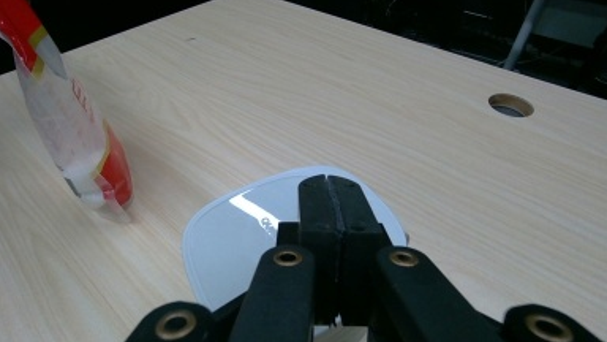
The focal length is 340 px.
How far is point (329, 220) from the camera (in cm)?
8.5
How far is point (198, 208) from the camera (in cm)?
30.0
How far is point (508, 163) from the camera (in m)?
0.34
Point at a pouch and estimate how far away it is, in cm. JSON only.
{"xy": [71, 127], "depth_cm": 22.4}
